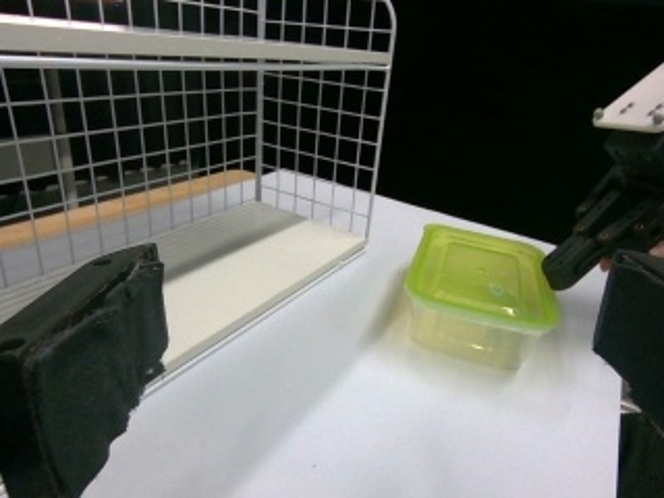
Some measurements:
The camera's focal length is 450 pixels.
Q1. what is distance of point x=411, y=21 to the camera
Use centimetres.
A1. Roughly 73.6 cm.

Q2. Of point x=173, y=399 and point x=629, y=368, is the latter farther from the camera? Answer yes or no.
A2. No.

Q3. How far away does point x=538, y=260 sit from the point where this was shot (centimetres)?
A3. Roughly 38.8 cm.

Q4. Work out how far point x=596, y=206 is from the camera's viewpoint. Use centimetres.
A4. Roughly 34.0 cm.

